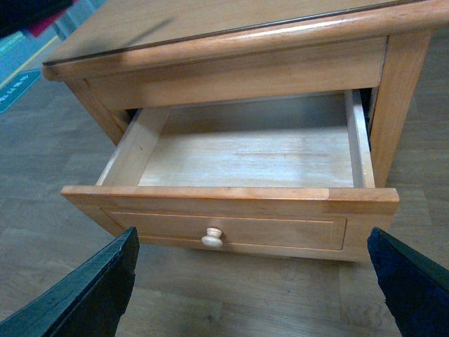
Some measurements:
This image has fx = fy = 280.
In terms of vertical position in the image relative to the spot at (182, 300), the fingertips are further up.
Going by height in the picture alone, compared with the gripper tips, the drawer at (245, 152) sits higher.
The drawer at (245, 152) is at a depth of 46.0 centimetres.
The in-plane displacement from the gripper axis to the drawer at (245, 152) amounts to 2.5 centimetres right and 13.2 centimetres down.
